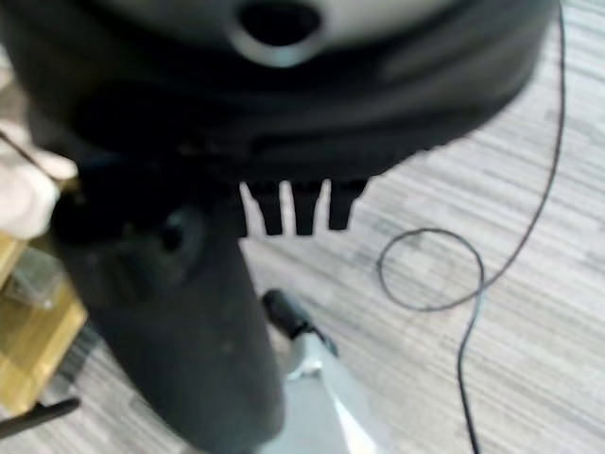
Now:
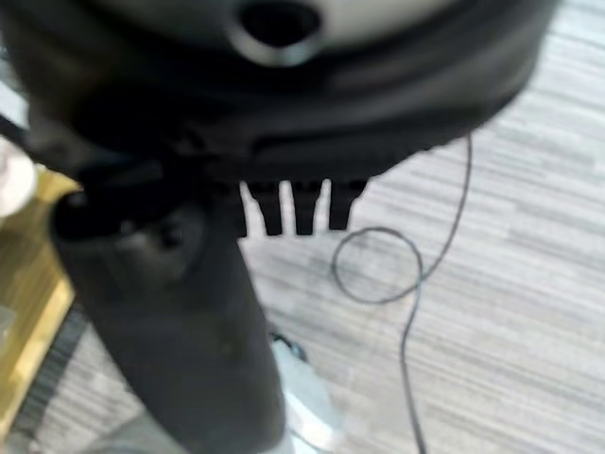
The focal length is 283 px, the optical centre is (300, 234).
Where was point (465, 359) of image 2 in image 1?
[509, 385]
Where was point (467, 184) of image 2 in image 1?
[547, 193]
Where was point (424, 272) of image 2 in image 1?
[484, 284]
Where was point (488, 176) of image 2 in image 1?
[573, 186]
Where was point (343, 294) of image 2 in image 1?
[385, 295]
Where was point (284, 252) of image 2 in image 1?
[329, 242]
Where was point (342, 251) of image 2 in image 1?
[391, 249]
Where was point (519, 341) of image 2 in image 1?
[573, 375]
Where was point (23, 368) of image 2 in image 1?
[69, 321]
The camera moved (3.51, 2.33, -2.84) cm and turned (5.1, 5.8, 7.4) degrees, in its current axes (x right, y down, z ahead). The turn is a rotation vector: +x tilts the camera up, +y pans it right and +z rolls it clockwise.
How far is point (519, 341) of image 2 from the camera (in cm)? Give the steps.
In image 1: (573, 375)
Lens distortion: too large to triangulate
Estimated depth ≈ 50.6 cm
